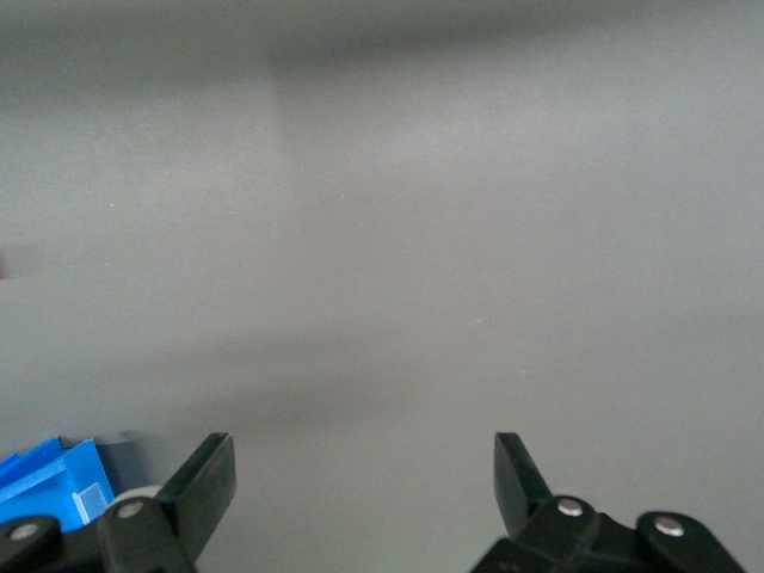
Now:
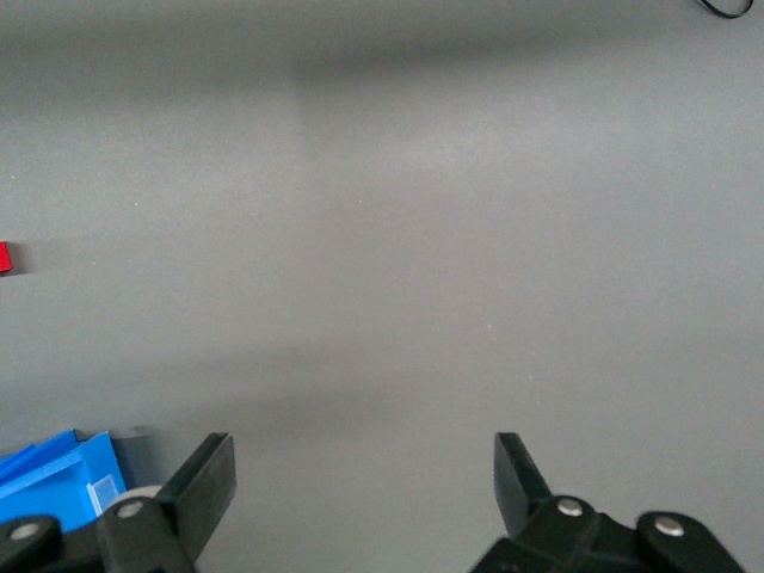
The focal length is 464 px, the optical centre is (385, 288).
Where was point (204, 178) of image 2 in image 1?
[181, 176]
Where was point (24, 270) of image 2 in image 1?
[1, 276]
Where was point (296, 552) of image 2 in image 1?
[290, 552]
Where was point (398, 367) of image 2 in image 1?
[387, 364]
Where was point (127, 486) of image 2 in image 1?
[115, 493]
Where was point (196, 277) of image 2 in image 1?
[177, 279]
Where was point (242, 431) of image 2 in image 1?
[231, 434]
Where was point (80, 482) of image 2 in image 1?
[66, 492]
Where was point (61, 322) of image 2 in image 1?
[40, 329]
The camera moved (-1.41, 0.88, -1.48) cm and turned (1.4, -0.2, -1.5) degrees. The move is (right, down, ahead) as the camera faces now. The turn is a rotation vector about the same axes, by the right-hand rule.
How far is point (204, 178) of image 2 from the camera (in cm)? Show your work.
Match in image 1: (181, 176)
Lens distortion: small
With the camera's turn undone = (181, 176) rotated by (-1.4, 0.2, 1.5) degrees = (187, 183)
Disparity in x = 187 - 204 = -17 px
Pixels from centre = 187 - 385 = -198 px
Depth = (focal length * move right - pixels from centre * move ahead) / disparity = (464 * (-1.41) - (-198) * (-1.48)) / (-17) = (-654.24 - 293.04) / (-17) = -947.28 / (-17) = 55.7 cm
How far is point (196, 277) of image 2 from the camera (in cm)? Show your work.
Match in image 1: (177, 279)
Lens distortion: small
With the camera's turn undone = (177, 279) rotated by (-1.4, 0.2, 1.5) degrees = (179, 285)
Disparity in x = 179 - 196 = -17 px
Pixels from centre = 179 - 385 = -206 px
Depth = (focal length * move right - pixels from centre * move ahead) / disparity = (464 * (-1.41) - (-206) * (-1.48)) / (-17) = (-654.24 - 304.88) / (-17) = -959.12 / (-17) = 56.4 cm
